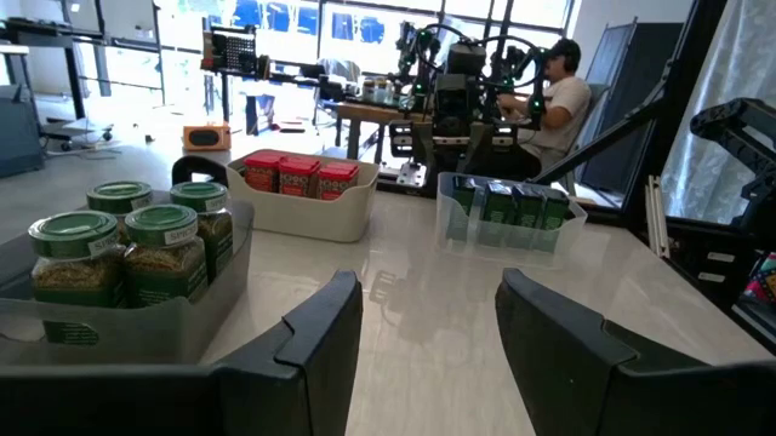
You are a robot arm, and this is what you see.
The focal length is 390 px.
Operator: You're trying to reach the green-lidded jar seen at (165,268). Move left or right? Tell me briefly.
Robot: The green-lidded jar seen at (165,268)? left.
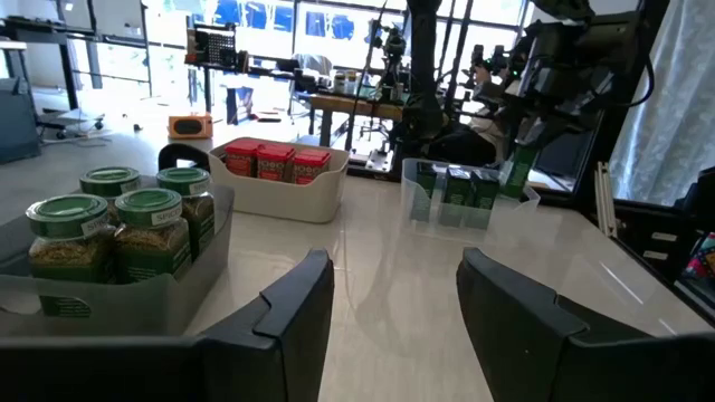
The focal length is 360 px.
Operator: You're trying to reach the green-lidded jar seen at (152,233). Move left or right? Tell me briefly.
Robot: The green-lidded jar seen at (152,233)? left.
